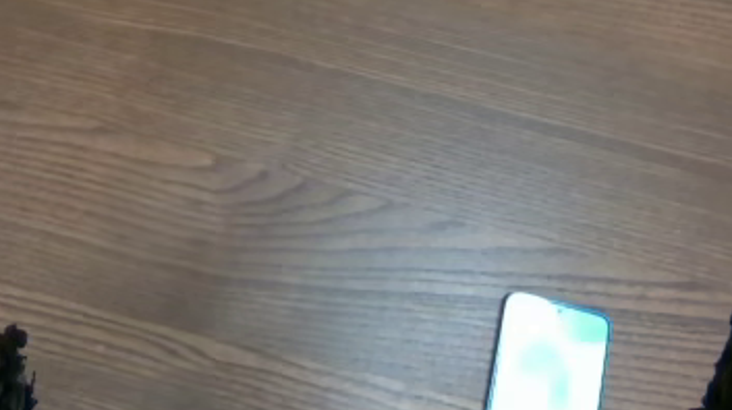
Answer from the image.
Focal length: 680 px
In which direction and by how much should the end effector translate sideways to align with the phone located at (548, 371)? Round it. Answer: Roughly 13 cm right for the phone located at (548, 371).
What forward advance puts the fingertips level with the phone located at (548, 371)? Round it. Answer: Estimated 27 cm.
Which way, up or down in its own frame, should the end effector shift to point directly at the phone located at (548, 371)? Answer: In gripper coordinates, the vertical direction toward the phone located at (548, 371) is down.
